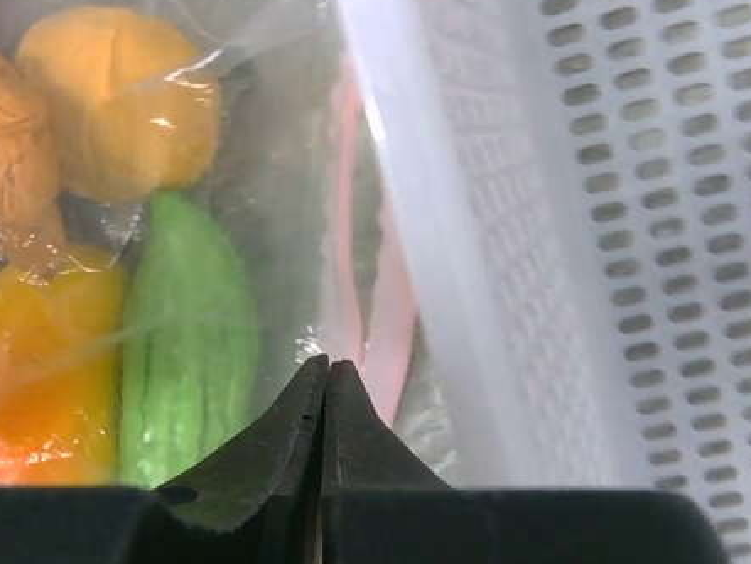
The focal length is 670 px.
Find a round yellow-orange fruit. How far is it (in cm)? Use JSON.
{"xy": [134, 103], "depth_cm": 18.6}
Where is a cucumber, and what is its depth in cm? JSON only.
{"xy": [191, 350], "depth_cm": 21.8}
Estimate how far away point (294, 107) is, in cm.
23.1
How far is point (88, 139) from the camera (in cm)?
17.9
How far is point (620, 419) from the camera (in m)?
0.226
